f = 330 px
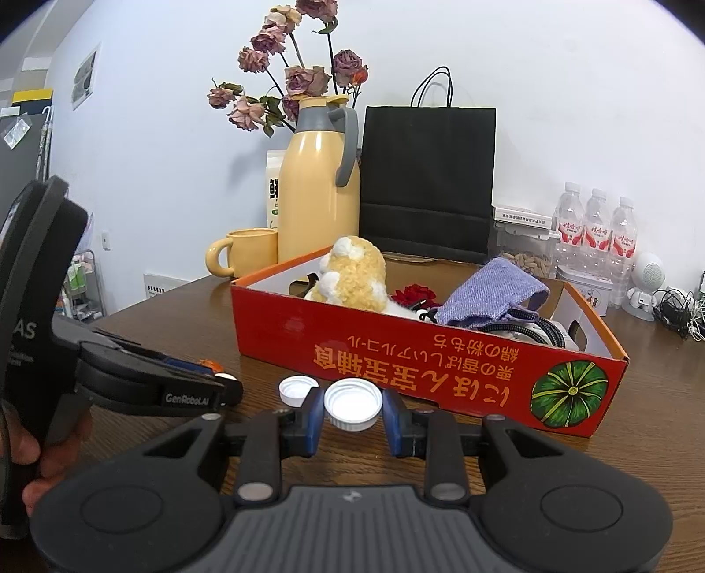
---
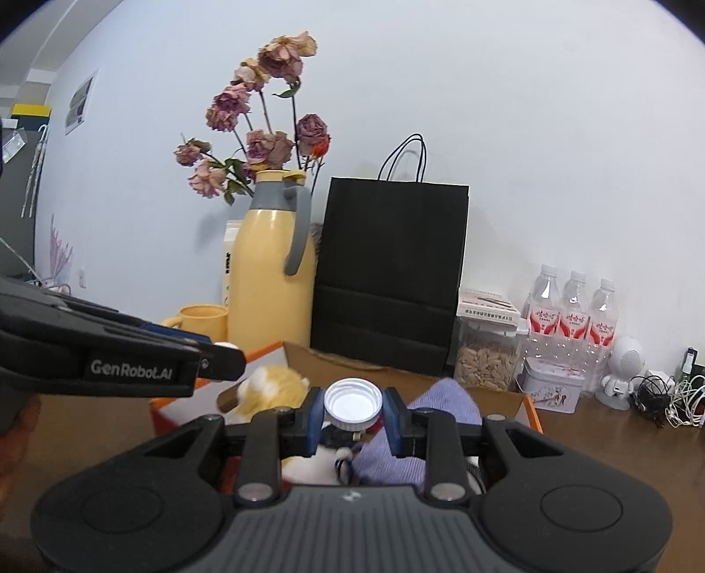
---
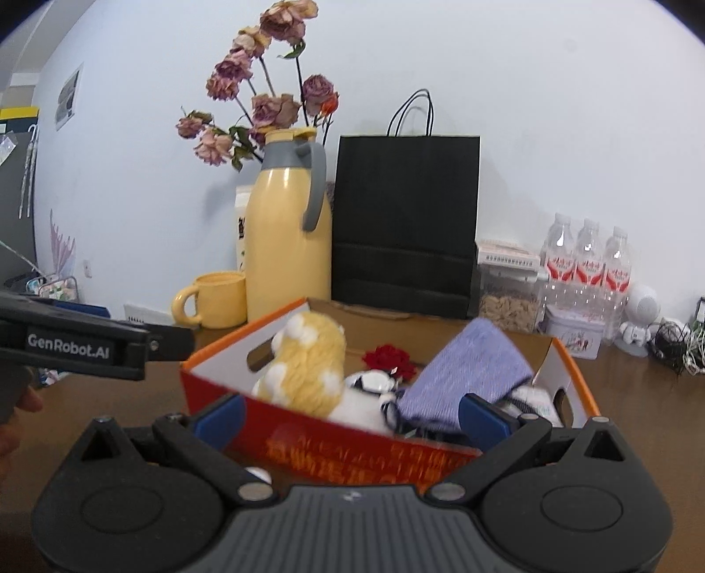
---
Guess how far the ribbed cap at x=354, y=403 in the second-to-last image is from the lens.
approximately 14.5cm
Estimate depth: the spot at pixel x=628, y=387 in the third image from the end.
approximately 25.6cm
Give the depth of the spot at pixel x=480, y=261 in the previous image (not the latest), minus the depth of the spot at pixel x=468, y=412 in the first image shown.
35.9cm
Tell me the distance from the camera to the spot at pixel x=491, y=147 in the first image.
approximately 46.4cm
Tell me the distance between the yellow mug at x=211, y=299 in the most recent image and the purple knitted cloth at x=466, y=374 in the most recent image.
approximately 41.6cm
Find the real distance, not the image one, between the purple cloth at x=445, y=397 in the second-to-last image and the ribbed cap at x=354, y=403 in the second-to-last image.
approximately 16.3cm
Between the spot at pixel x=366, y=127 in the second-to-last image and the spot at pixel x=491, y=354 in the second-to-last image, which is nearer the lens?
the spot at pixel x=491, y=354 in the second-to-last image
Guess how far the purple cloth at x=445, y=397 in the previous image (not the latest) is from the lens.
approximately 28.2cm
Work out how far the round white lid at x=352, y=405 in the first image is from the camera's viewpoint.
approximately 14.4cm
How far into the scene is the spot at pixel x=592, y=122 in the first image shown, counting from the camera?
approximately 44.5cm
